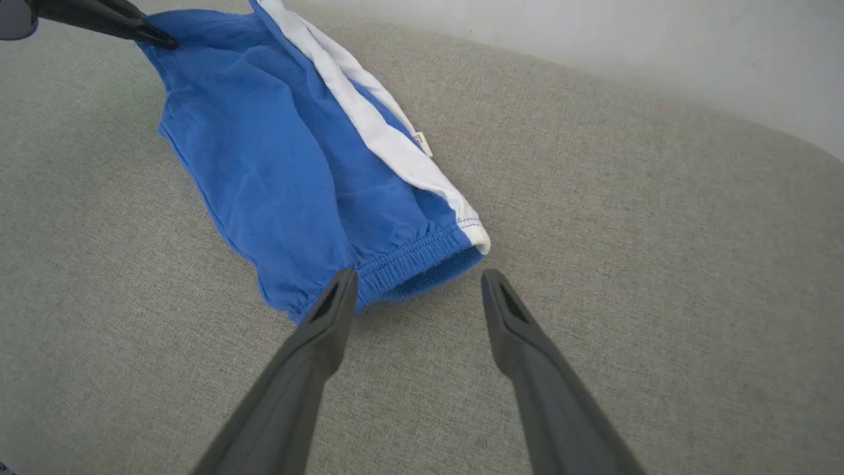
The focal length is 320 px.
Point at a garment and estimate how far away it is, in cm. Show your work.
Location: (285, 127)
Edge pixels: (208, 210), (385, 90)
Span in the image = sqrt((385 - 208)**2 + (210 - 90)**2) = 214 px
Physical span ~ 15.9 cm
Depth = focal length * physical span / span in the image = 320 * 15.9 / 214 = 23.8 cm
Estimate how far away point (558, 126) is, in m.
0.270
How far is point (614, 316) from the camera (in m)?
0.202
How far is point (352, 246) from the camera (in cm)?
17.8
